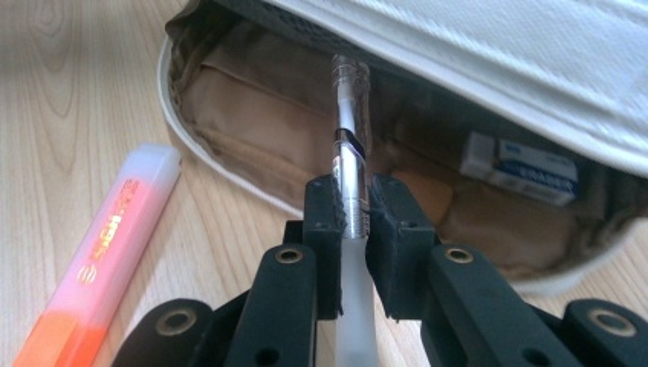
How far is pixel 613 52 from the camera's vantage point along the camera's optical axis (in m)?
0.080

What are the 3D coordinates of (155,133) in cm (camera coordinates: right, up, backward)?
(-9.1, 2.7, -17.9)

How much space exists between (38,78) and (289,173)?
177mm

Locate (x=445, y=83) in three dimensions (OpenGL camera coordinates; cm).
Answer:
(3.6, 2.9, -9.8)

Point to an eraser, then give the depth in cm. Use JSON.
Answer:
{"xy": [518, 168], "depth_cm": 13.5}

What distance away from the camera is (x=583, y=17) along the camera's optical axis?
0.081m

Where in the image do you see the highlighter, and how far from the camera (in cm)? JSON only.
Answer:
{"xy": [98, 253], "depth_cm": 13.6}

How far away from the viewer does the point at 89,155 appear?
6.91 inches

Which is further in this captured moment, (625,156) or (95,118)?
(95,118)

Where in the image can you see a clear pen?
(350,144)

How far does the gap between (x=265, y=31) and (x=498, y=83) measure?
141 millimetres

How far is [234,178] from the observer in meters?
0.158

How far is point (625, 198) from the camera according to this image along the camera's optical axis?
0.126 m

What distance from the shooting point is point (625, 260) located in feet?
0.448

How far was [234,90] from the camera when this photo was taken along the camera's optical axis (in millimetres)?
178

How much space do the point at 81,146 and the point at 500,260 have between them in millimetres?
212

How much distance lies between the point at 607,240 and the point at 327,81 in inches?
5.39

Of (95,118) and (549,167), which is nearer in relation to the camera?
(549,167)

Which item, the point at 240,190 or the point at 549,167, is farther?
the point at 240,190

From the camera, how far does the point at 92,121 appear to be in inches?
7.32
